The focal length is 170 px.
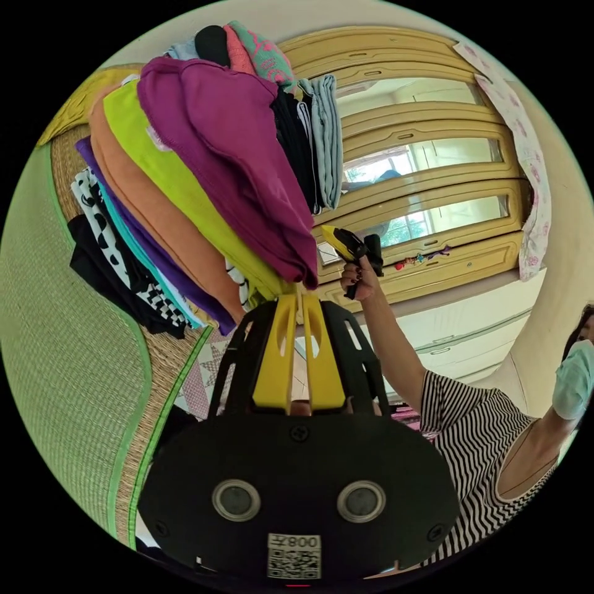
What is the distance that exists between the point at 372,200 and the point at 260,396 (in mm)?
1057

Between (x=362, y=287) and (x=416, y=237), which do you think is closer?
(x=362, y=287)

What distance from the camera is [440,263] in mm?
966

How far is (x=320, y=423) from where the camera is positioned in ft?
0.163

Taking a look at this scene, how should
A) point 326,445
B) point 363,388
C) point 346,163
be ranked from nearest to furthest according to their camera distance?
point 326,445
point 363,388
point 346,163

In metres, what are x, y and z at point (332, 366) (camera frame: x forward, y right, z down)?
(0.076, 0.015, 0.029)

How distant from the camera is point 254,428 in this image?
0.048m

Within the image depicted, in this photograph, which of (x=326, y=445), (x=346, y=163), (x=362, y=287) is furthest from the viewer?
(x=346, y=163)

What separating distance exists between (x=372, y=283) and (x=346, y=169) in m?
0.758

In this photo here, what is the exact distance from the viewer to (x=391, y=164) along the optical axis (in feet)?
2.190

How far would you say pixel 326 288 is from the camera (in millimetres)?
1212

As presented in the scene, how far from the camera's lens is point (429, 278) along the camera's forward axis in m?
1.076

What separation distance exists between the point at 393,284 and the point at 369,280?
39.04 inches

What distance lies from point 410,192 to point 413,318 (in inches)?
41.59

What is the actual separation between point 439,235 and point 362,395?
1251 millimetres

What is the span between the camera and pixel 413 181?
2.274 feet

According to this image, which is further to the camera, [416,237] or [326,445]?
[416,237]

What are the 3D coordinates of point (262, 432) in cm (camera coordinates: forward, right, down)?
(4.7, -1.2, 4.2)

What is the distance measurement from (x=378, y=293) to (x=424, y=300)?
1.223 meters

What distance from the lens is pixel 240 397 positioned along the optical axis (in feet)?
0.205

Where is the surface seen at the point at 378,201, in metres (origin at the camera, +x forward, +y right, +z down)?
(0.817, 0.439, -0.564)

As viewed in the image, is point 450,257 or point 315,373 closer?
point 315,373

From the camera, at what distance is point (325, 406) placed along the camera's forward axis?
62mm
